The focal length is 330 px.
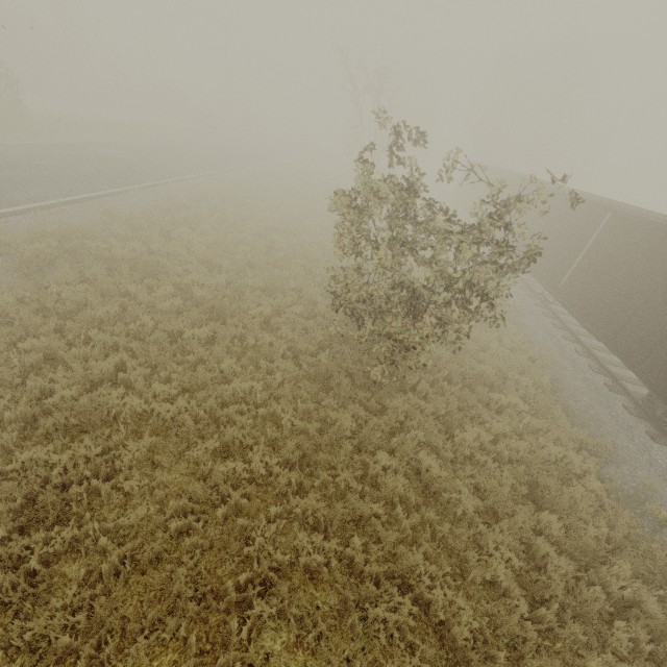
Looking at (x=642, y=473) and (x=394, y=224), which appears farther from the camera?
(x=642, y=473)

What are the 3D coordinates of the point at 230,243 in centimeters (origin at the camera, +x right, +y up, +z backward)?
(-439, 385, -1425)

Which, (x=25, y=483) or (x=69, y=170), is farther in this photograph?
(x=69, y=170)

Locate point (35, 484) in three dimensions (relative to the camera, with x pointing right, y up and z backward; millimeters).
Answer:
(-4112, -2081, -4609)

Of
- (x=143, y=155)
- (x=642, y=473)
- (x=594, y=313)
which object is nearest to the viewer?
(x=642, y=473)

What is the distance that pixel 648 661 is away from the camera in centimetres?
513

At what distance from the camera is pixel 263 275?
11.8 meters

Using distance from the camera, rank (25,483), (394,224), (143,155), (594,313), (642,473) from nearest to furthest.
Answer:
(25,483) < (394,224) < (642,473) < (594,313) < (143,155)

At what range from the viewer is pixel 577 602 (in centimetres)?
537

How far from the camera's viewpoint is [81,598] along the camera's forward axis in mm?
3934

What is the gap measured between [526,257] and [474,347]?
5.44 meters

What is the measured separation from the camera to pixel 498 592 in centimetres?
535

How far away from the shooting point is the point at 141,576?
4406mm

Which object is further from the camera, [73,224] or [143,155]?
[143,155]

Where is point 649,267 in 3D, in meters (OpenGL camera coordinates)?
(9.44, 1.98, -9.95)

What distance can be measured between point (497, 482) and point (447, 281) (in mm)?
4190

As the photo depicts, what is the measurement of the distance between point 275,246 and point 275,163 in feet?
80.4

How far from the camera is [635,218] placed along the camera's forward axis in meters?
10.8

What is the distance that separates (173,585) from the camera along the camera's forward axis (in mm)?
4195

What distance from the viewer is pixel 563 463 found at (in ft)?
25.9
